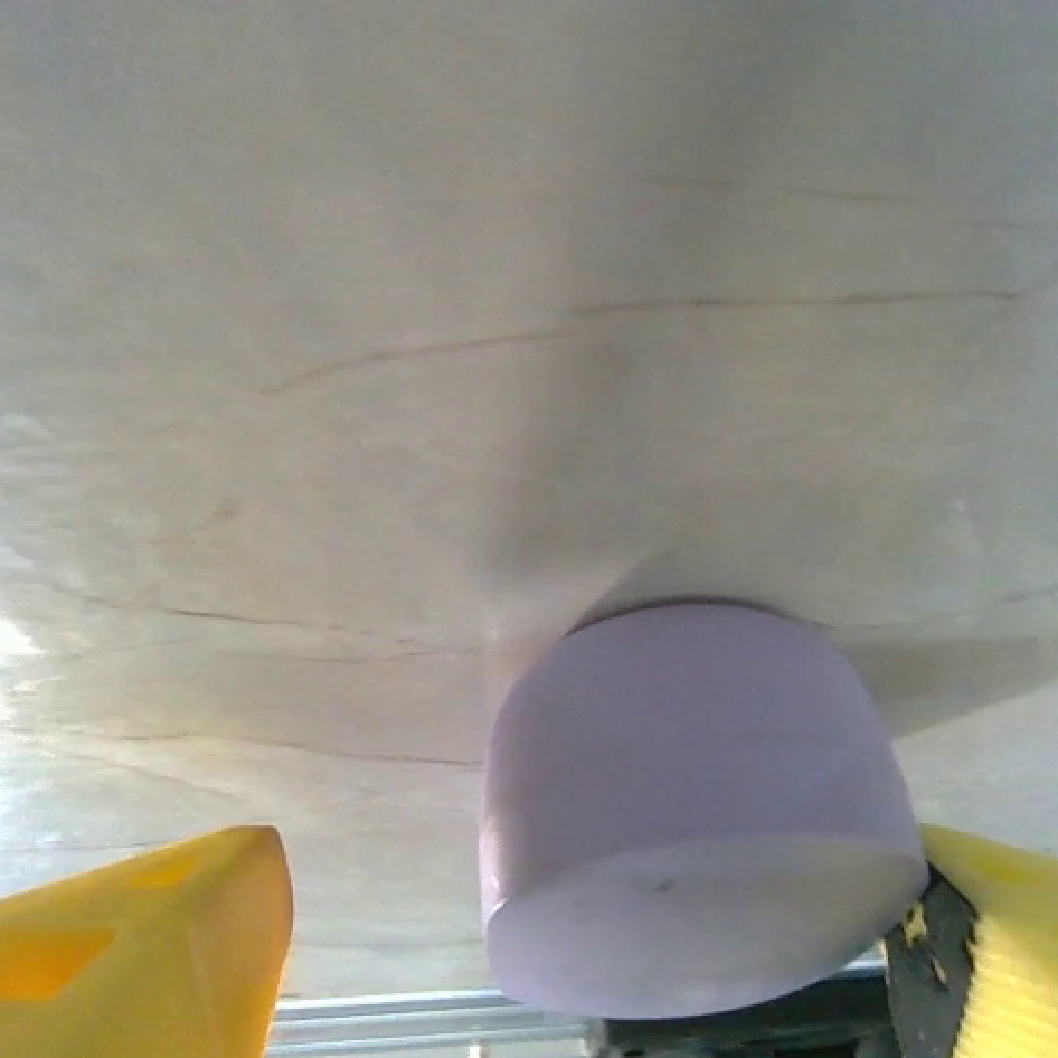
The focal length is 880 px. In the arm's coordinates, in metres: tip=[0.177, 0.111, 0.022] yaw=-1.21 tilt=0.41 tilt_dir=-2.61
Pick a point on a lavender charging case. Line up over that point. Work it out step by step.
Lavender charging case: at (694, 817)
Spot straight below the gripper: (580, 871)
Gap right in the picture ≈ 0.008 m
Gap up in the picture ≈ 0.028 m
Picture right, in the arm's axes = (cos(yaw), sin(yaw)) = (cos(-1.21), sin(-1.21)) = (0.353, -0.936)
Picture up, in the arm's axes = (-sin(yaw), cos(yaw)) = (0.936, 0.353)
Move = gap right × picture right + gap up × picture up = 0.008 × (0.353, -0.936) + 0.028 × (0.936, 0.353) = (0.029, 0.002) m
New position = tip + move = (0.177, 0.111) + (0.029, 0.002) = (0.206, 0.113) m
Length of the move = √(0.029² + 0.002²) = 0.029 m
Lined up already (within 0.02 m)? 0.029 ≥ 0.02, so no
